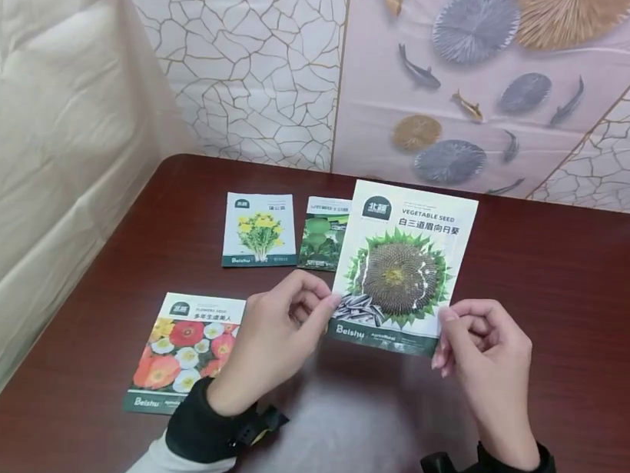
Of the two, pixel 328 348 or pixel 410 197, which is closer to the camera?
pixel 410 197

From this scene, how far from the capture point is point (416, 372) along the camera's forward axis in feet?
1.553

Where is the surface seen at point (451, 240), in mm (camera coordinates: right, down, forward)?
(126, 4, 337)

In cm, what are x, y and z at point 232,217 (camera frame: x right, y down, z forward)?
(-14.3, -3.6, 65.3)

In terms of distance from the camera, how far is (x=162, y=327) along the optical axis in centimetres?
51.3

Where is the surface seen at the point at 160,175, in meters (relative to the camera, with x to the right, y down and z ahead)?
(-0.296, -0.128, 0.734)

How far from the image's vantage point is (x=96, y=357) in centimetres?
47.7

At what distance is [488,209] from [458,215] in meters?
0.433

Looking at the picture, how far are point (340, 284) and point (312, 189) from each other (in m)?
0.381

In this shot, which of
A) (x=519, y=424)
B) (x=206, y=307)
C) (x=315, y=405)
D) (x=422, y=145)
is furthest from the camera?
(x=422, y=145)

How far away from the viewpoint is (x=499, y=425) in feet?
0.943

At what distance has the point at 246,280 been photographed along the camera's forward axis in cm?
56.8

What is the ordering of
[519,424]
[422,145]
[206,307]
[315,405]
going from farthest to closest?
[422,145], [206,307], [315,405], [519,424]

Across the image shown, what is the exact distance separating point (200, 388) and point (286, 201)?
42.4 centimetres

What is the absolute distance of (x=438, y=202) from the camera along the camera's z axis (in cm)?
33.4

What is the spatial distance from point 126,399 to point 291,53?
1.806ft

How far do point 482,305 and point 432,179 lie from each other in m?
0.429

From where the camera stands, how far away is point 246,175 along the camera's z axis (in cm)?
73.5

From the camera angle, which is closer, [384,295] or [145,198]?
[384,295]

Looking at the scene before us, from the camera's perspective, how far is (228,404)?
0.968ft

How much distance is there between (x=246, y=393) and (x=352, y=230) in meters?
0.179

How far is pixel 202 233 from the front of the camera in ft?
2.055

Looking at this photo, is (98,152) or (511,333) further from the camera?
(98,152)
